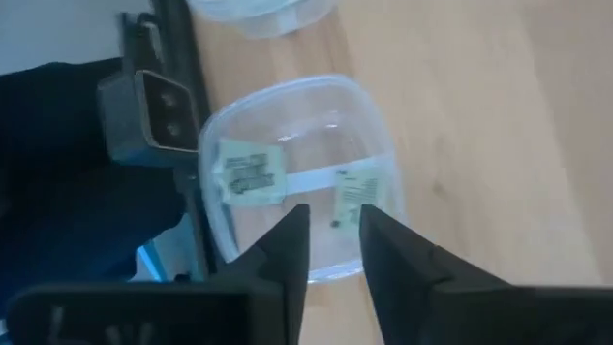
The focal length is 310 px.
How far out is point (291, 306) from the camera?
0.224ft

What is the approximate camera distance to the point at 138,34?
0.178 metres

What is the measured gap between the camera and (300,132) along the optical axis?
177mm

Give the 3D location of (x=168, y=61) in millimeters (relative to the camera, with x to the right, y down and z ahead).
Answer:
(-89, -72, 201)

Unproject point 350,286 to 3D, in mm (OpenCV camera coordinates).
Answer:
(24, 62, 172)

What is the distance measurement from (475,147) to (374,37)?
0.083 meters

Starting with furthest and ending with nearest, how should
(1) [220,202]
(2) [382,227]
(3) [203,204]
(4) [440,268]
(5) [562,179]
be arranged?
1. (3) [203,204]
2. (5) [562,179]
3. (1) [220,202]
4. (2) [382,227]
5. (4) [440,268]

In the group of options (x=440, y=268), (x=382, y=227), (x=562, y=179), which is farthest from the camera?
(x=562, y=179)

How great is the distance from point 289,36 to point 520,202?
0.516 ft

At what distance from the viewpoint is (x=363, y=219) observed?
95 mm

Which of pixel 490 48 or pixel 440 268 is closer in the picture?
pixel 440 268

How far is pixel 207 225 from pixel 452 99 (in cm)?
15.8

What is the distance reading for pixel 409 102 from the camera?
17.2 cm

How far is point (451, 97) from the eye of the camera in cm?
16.8

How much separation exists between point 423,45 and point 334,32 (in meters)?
0.051

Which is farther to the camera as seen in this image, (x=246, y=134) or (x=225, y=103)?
(x=225, y=103)

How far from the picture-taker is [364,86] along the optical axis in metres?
0.178

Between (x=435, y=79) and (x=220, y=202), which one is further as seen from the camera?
(x=435, y=79)

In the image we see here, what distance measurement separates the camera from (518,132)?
0.160m

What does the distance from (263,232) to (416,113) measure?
11.0 cm

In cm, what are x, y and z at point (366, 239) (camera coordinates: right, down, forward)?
(1.8, 2.0, 9.3)

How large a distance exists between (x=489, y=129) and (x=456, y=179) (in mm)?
31

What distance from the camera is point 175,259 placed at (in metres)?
0.196
